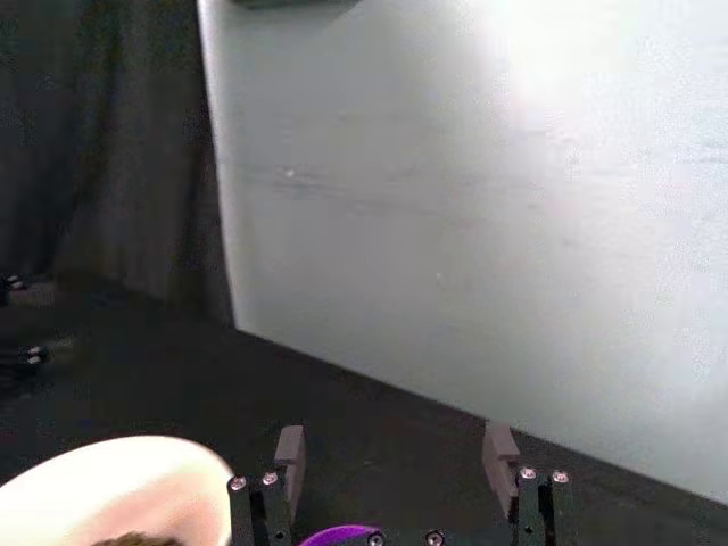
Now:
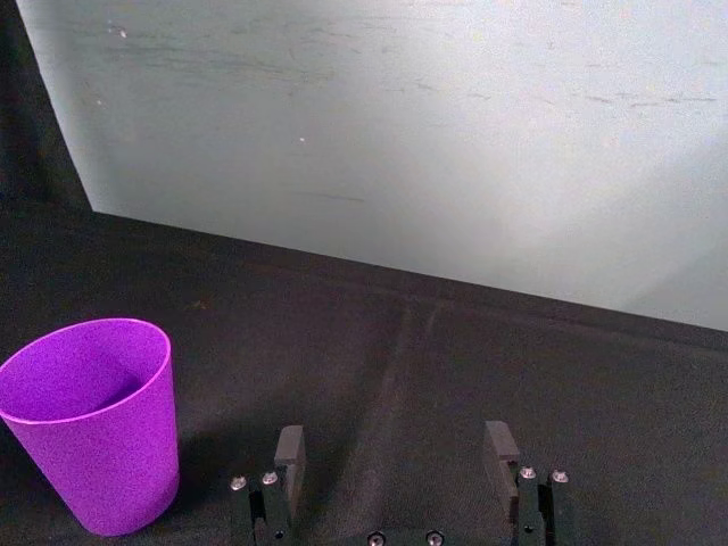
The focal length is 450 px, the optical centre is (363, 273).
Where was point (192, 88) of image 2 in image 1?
[343, 220]
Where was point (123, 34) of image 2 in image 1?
[290, 173]
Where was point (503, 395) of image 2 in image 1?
out of view
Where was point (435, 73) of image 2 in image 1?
[581, 231]
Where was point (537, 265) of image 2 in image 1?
[685, 431]
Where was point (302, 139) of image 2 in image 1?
[439, 275]
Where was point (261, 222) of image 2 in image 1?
[386, 344]
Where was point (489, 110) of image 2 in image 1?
[637, 270]
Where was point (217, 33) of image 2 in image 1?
[374, 179]
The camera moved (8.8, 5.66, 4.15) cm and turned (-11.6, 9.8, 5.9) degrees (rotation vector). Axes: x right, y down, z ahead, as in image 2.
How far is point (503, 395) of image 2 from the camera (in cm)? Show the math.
Same point in image 1: out of view, so can't triangulate
Depth ≈ 29.9 cm
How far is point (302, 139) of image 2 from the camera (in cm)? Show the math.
Same point in image 1: (439, 275)
Lens distortion: small
With the camera's turn undone = (439, 275) rotated by (11.6, -9.8, -5.9) degrees = (357, 179)
Disparity in x = 357 − 302 = 55 px
Pixels from centre = 357 − 363 = -6 px
Depth = (focal length × move right − pixels from centre × move ahead) / disparity = (450 × 8.8 − (-6) × 4.15) / 55 = (3960 − (-24.9)) / 55 = 3984.9 / 55 = 72.5 cm
